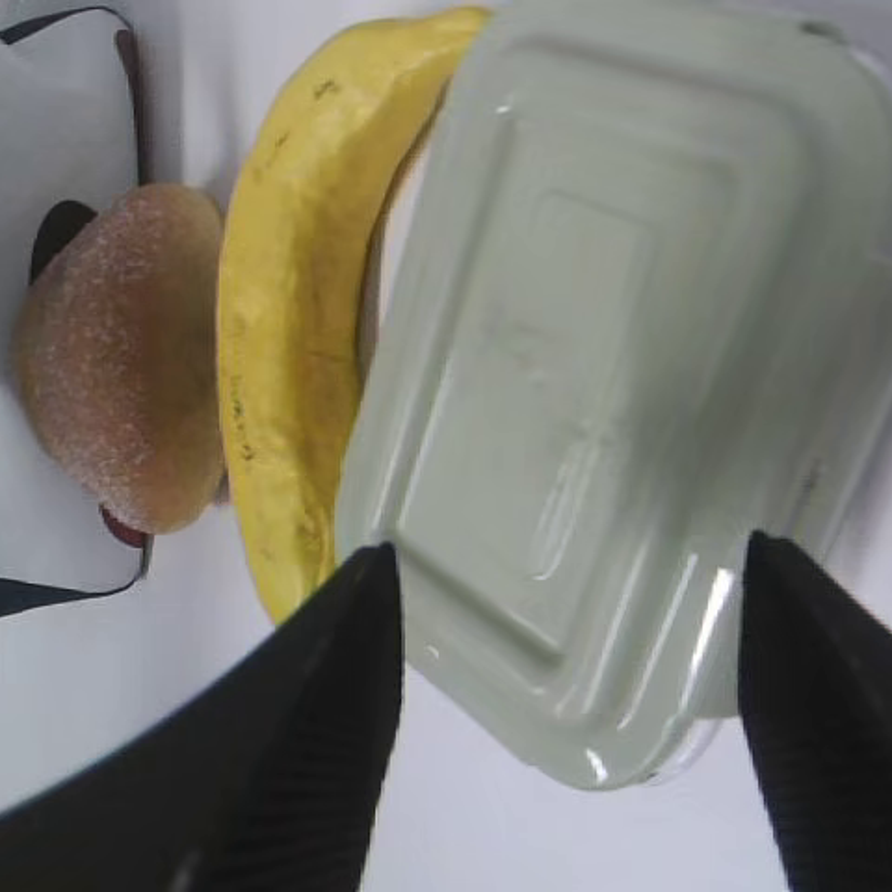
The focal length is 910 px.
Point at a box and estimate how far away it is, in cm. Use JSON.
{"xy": [629, 372], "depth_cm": 16.4}
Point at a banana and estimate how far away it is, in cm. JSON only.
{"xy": [292, 335], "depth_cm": 26.9}
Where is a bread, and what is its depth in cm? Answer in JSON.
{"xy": [118, 354], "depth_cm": 28.2}
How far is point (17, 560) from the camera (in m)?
0.34
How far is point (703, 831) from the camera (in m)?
0.23
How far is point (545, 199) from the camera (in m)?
0.17
